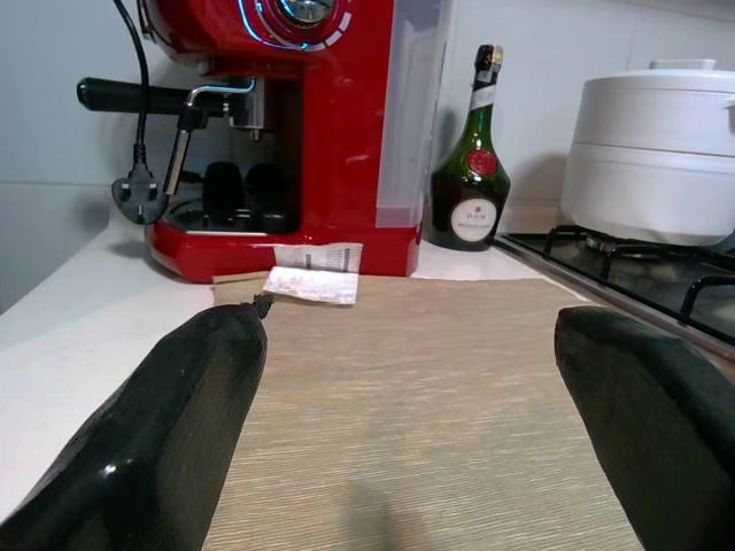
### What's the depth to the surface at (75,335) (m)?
0.284 metres

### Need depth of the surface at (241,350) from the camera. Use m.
0.085 metres

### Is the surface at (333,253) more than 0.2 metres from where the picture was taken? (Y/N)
Y

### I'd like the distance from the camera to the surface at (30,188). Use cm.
52.8 centimetres

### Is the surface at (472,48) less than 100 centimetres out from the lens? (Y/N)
Y

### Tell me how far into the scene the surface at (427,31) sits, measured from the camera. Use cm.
38.4 centimetres

